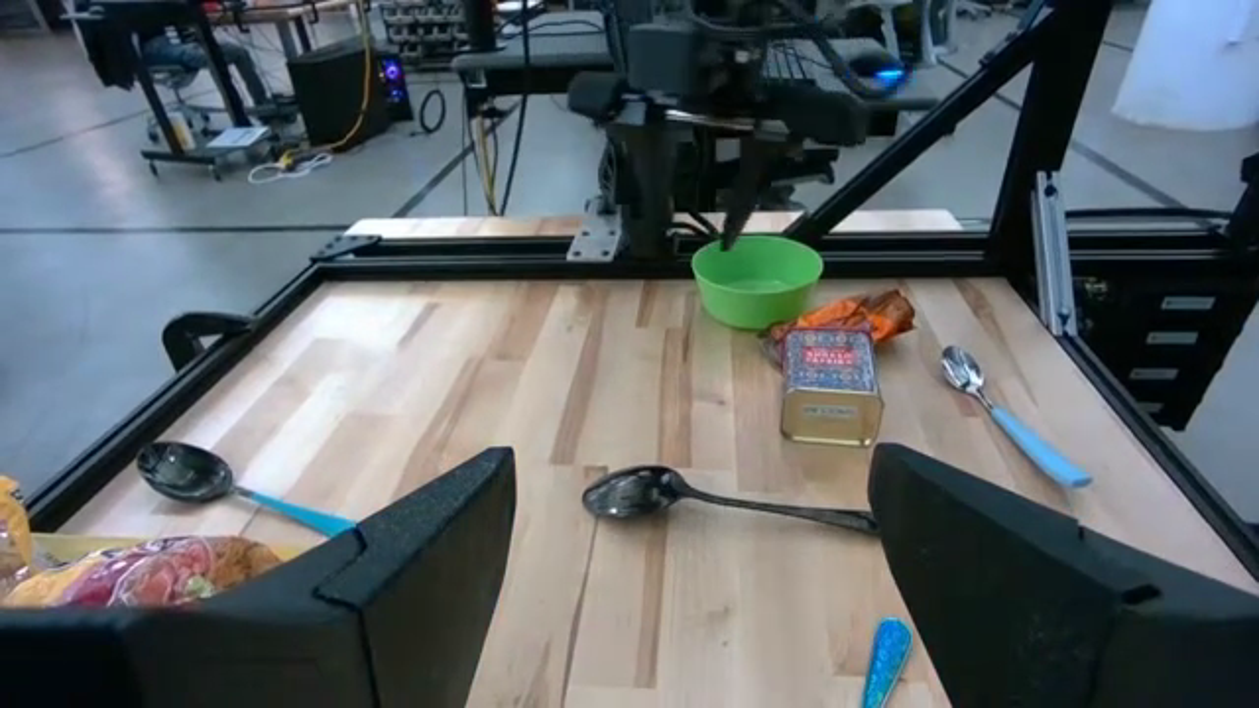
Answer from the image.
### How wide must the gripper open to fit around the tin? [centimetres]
6

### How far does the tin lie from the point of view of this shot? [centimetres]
43

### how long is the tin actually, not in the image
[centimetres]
9

